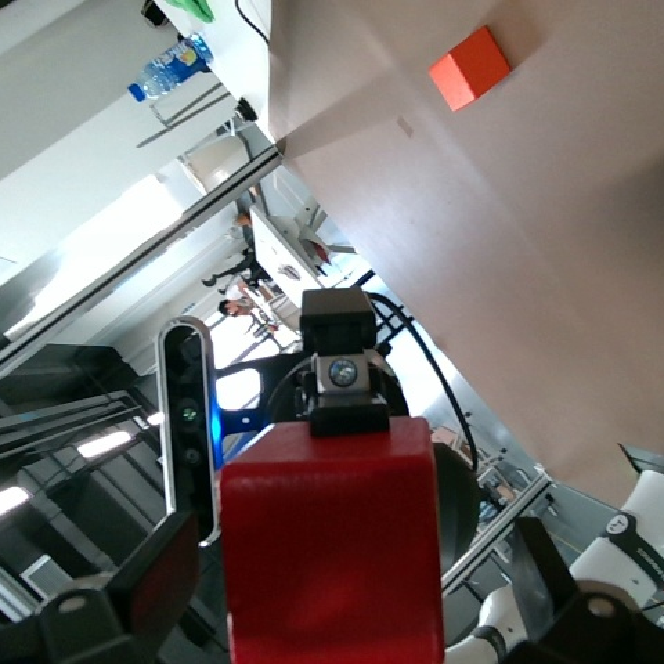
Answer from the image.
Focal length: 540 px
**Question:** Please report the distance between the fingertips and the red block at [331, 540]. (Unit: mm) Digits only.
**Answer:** 25

